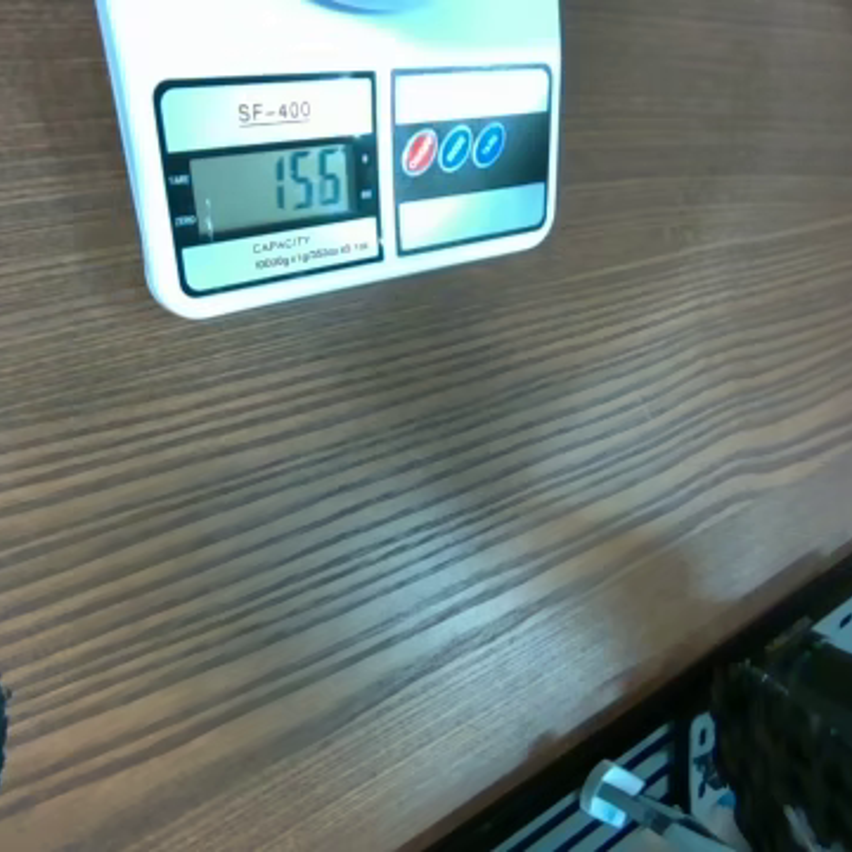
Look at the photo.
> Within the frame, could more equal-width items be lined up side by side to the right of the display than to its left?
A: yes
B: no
A
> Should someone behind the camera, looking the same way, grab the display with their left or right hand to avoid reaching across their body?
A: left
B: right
A
